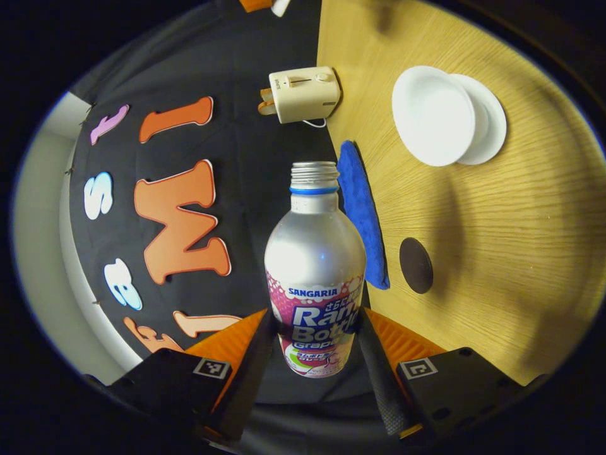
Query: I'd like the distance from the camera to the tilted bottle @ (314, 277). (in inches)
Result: 3.6 in.
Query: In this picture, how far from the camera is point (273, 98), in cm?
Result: 38.9 cm.
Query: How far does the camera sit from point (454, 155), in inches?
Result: 3.1 in.
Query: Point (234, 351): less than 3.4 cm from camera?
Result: No.
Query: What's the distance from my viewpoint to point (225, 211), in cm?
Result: 48.4 cm.
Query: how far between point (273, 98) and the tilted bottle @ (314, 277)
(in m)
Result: 0.486 m.
